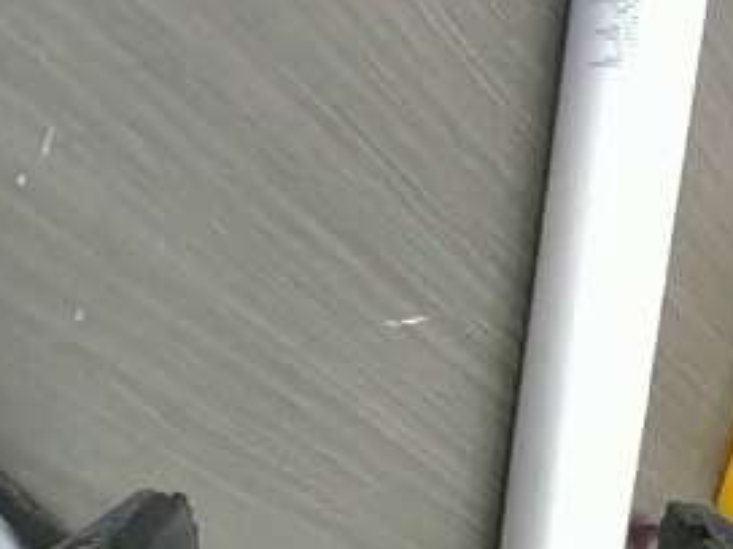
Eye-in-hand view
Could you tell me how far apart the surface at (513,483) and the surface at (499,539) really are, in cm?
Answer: Somewhere around 4.3 centimetres.
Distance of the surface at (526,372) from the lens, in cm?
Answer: Roughly 53.7 centimetres from the viewpoint.
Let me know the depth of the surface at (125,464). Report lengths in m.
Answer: 0.438 metres or so.
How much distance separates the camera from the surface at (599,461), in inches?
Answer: Somewhere near 20.3 inches.
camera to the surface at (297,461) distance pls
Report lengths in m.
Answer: Around 0.485 metres.
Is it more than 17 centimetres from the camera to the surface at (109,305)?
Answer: Yep
